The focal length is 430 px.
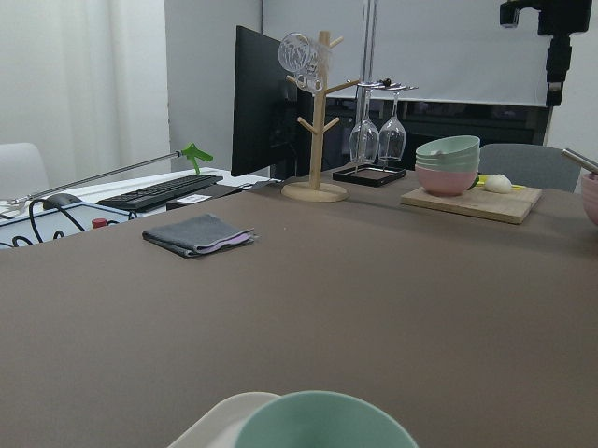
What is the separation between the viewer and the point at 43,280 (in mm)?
500

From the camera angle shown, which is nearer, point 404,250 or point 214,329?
point 214,329

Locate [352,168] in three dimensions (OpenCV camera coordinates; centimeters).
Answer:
(15.2, -16.7, 124.5)

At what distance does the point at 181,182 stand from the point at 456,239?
0.95 m

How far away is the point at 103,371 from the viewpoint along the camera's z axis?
348 mm

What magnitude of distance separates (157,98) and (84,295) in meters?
2.15

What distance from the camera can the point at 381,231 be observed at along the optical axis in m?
0.74

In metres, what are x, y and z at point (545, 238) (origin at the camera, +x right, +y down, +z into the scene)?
(0.417, 0.020, 0.738)

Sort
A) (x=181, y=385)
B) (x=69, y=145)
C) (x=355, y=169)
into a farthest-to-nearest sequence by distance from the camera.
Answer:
(x=69, y=145), (x=355, y=169), (x=181, y=385)

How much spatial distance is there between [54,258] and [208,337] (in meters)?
0.29

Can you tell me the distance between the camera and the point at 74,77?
247.3 cm

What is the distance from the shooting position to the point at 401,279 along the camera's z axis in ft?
1.80

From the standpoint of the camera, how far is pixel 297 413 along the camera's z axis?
254 millimetres

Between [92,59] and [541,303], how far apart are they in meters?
2.61

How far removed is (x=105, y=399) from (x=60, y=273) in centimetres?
25.8

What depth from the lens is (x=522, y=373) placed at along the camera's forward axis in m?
0.37

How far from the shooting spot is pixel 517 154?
1997mm

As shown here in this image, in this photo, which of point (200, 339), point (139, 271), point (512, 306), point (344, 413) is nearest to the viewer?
point (344, 413)

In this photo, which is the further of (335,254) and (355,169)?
(355,169)

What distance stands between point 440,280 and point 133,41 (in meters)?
2.37

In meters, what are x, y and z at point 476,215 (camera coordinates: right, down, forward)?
(0.344, -0.022, 0.848)

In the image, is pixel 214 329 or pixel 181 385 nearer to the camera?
pixel 181 385

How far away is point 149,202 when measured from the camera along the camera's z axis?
3.840 feet
